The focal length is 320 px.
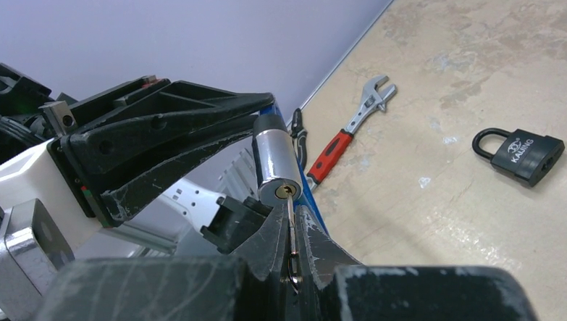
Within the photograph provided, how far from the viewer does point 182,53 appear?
1.999ft

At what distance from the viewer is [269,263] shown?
0.08 m

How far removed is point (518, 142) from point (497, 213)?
85 mm

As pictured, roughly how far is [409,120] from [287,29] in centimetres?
34.0

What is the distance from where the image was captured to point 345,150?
55.7 centimetres

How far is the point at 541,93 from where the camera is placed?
37.9 centimetres

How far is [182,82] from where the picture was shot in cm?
23.9

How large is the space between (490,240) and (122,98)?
388 millimetres

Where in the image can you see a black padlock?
(520, 154)

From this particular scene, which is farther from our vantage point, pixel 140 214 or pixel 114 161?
pixel 140 214

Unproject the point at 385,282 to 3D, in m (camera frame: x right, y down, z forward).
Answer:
(0.010, 0.012, 0.031)

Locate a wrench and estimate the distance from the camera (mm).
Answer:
(350, 127), 563 mm

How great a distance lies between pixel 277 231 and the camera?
10.3 cm

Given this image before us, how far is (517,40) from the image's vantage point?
0.43 metres

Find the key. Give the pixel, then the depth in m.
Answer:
(291,235), 0.103 m

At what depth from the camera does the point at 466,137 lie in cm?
41.8

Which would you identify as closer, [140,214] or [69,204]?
[69,204]

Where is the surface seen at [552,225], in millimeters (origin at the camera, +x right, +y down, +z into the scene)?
(281, 68, 312)

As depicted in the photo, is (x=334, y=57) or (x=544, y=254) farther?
(x=334, y=57)

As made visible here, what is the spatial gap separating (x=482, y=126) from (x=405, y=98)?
140 mm
